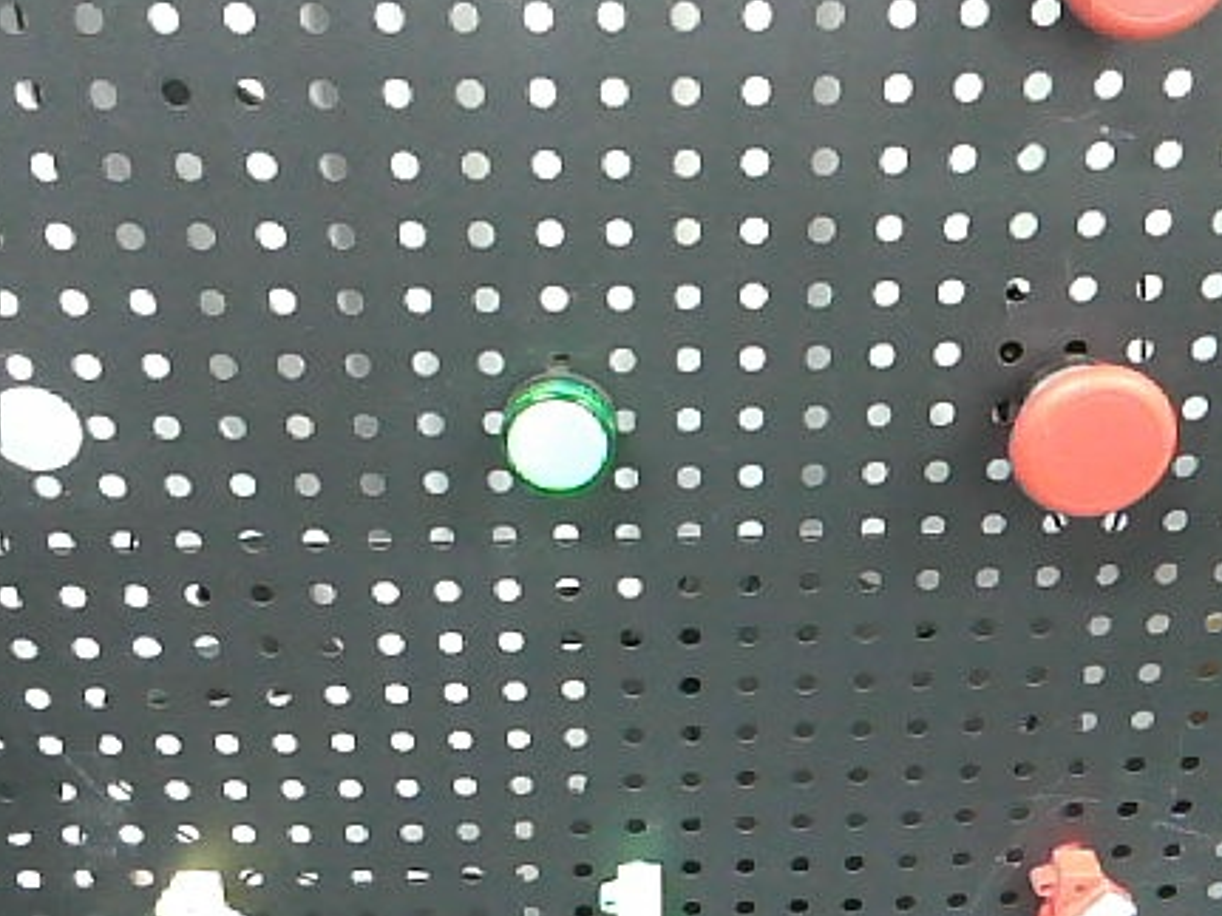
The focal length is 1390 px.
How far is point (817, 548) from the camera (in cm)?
36.2
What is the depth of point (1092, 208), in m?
0.326
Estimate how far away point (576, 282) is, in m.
0.328
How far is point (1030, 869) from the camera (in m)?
0.412
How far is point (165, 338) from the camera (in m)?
0.331
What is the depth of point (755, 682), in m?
0.379
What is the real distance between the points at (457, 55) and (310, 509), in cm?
11.7
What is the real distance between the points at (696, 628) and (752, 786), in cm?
5.4
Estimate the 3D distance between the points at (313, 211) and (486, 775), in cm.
16.0
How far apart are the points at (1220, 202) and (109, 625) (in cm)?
29.8
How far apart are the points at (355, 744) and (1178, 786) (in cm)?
23.5
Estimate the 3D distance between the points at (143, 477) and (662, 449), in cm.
12.9
